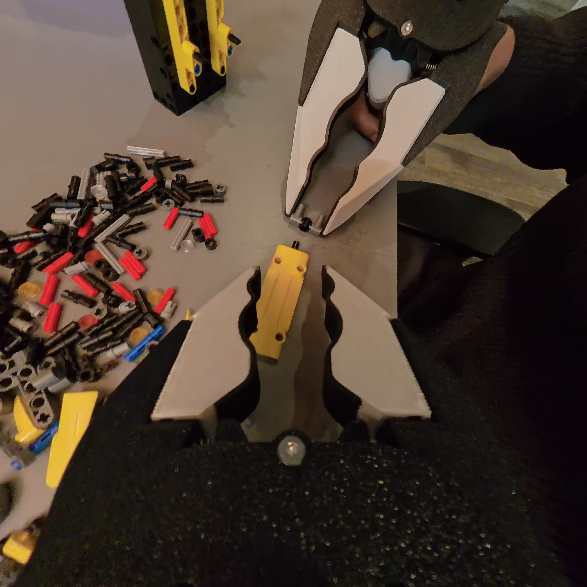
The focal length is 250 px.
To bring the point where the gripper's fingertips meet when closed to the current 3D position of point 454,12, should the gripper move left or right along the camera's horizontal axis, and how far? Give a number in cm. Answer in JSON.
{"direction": "right", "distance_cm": 8.0}

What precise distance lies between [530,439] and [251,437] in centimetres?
16.1

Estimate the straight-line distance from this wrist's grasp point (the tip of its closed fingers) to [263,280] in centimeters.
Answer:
2.4

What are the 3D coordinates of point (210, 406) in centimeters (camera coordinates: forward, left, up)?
(6.4, 2.1, -2.9)

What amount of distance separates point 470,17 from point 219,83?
0.173 meters

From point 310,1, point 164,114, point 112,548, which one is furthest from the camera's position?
point 310,1

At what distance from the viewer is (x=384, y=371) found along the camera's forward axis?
0.074 meters

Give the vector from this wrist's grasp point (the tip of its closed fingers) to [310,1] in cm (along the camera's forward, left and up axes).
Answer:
(12.2, -1.9, 31.1)

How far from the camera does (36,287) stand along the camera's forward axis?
5.33 inches

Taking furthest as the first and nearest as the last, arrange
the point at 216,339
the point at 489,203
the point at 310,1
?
the point at 489,203
the point at 310,1
the point at 216,339

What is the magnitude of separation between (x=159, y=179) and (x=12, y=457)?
0.518 ft

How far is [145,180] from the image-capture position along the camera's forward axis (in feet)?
0.539

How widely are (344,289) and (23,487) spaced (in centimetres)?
17.0

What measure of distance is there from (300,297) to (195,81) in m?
0.171

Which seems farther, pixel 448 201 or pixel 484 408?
pixel 448 201

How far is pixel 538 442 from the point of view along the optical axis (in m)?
0.140

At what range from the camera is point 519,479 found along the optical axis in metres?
0.140

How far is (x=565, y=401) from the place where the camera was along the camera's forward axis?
13.8 cm

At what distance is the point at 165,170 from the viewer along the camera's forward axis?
0.175 metres

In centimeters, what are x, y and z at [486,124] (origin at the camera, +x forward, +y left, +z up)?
(23.4, -18.3, 16.1)

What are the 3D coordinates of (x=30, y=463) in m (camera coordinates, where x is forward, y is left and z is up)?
(0.106, 0.114, -0.073)

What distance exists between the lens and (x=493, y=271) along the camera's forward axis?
0.212 m

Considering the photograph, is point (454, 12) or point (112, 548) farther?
point (454, 12)

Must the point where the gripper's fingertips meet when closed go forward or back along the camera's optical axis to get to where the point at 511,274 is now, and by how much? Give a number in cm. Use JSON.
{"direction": "forward", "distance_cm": 4.5}

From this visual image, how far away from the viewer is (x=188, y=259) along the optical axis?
15.9 cm

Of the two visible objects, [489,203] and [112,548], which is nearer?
[112,548]

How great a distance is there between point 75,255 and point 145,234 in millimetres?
38
